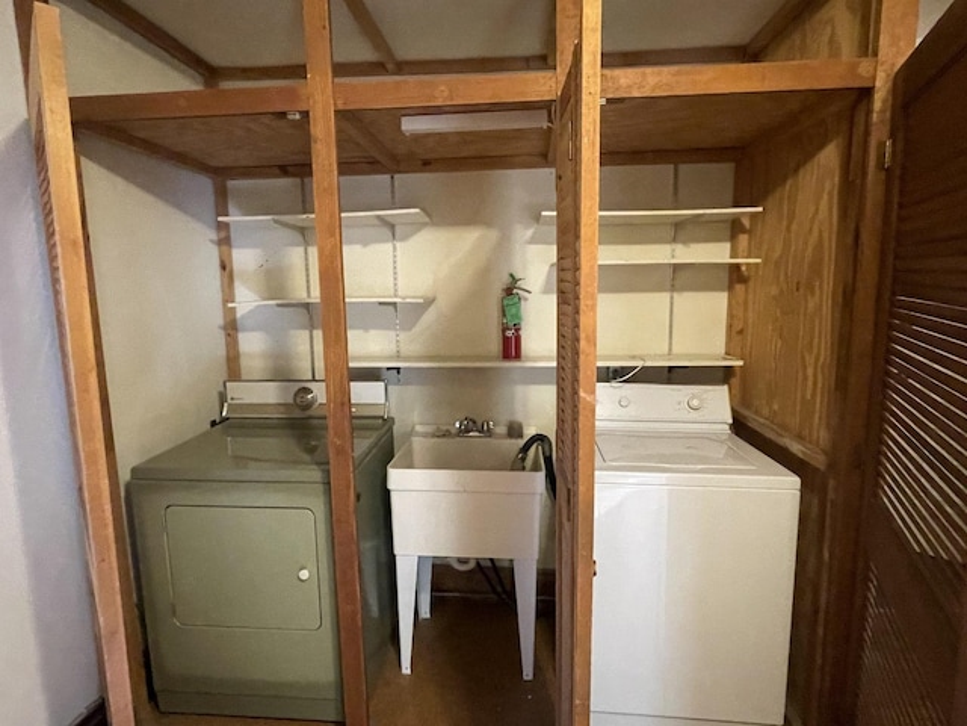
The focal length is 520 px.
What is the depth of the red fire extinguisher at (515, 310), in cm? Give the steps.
Edge pixels: (518, 277), (507, 360)
Physical size ≈ 35.5 cm
Size in the image = sqrt((518 - 507)^2 + (360 - 277)^2) = 84 px
Distance = focal length * physical size / size in the image = 520 * 35.5 / 84 = 219.8 cm
